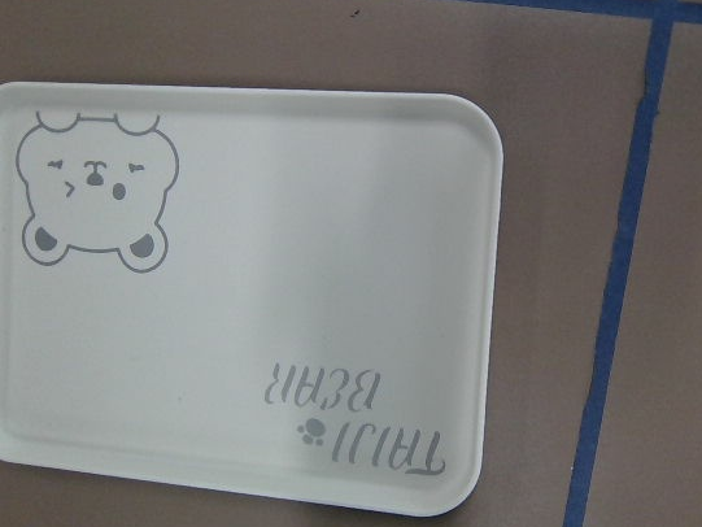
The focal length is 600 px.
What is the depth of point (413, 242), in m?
0.323
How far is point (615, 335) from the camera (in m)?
0.312
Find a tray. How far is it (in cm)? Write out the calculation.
Location: (247, 274)
Endpoints: (240, 491), (252, 90)
Size in the image = √((252 − 240)² + (491 − 90)²) = 401 px
True size ≈ 22.4 cm
Distance from the camera = focal length × true size / size in the image = 600 × 22.4 / 401 = 33.5 cm
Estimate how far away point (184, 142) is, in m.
0.339
